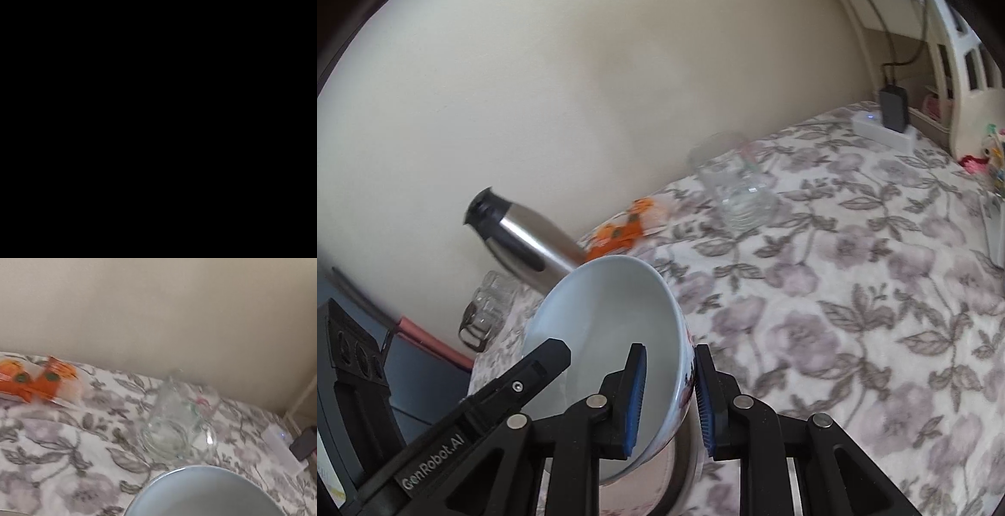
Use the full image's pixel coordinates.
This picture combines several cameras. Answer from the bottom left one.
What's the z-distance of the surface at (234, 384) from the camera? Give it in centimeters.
66.7 centimeters

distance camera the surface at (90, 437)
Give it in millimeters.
367 millimeters

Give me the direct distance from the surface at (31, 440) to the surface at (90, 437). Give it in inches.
3.2 inches

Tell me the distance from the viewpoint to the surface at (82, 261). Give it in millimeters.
456 millimeters

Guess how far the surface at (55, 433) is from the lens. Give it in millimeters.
350 millimeters

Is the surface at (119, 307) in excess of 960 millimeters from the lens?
no

